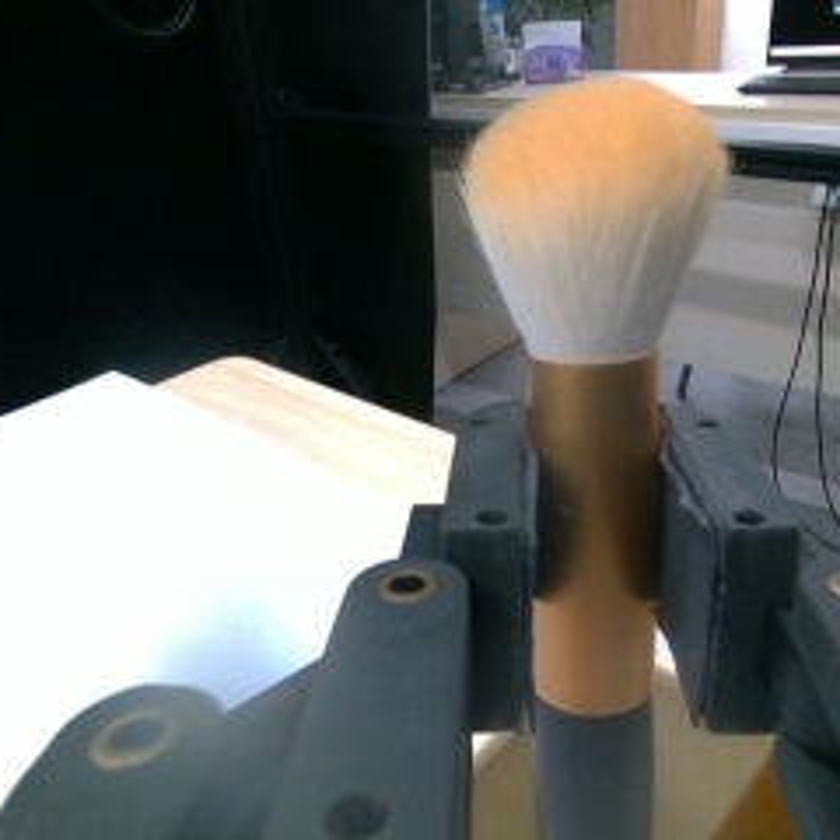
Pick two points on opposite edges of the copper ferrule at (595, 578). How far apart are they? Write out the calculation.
True span ~ 4.5 cm
Edges: (595, 365), (595, 712)
Span in the image = 712 - 365 = 347 px
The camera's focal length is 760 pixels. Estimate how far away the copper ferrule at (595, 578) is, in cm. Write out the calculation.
Distance = focal length * true span / span in the image = 760 * 4.5 / 347 = 9.9 cm
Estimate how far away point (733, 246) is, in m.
1.355
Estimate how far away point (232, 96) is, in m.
1.417
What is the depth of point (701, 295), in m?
1.435
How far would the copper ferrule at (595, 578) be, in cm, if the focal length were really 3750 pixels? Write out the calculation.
Distance = focal length * true span / span in the image = 3750 * 4.5 / 347 = 48.6 cm
